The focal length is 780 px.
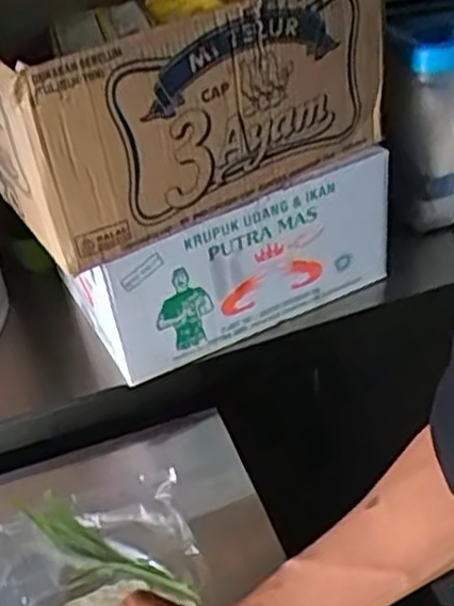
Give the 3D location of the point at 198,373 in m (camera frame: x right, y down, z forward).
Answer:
(-0.035, 0.088, 0.966)

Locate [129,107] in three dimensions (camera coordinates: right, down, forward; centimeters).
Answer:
(-8.9, -17.8, 72.5)

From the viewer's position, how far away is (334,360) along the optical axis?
3.429 feet

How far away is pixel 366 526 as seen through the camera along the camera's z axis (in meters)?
0.483

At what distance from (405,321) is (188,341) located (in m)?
0.316

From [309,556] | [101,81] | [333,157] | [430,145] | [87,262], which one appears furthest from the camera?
[430,145]

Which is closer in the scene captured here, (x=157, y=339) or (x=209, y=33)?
(x=209, y=33)

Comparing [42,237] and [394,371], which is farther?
[394,371]

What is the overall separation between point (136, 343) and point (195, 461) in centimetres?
20.6

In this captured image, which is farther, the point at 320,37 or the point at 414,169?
the point at 414,169

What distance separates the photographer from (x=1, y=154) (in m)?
0.774

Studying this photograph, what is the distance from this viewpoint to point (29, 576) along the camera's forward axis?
78.3cm

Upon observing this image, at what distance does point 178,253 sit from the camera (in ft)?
2.799

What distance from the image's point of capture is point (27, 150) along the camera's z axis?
72.0 cm

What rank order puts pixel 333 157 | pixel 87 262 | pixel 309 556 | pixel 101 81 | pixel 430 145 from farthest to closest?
pixel 430 145 > pixel 333 157 > pixel 87 262 > pixel 101 81 > pixel 309 556

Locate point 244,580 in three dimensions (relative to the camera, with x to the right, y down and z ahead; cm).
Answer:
(2.8, 44.0, 122.2)

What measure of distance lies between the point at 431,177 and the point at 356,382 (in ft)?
0.959

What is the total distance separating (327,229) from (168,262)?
0.687 ft

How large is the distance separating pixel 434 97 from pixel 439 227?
19.8 cm

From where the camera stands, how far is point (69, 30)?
2.859 feet

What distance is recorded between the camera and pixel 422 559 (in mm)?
474

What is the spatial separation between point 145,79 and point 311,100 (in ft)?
0.674

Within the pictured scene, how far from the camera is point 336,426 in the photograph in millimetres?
1081
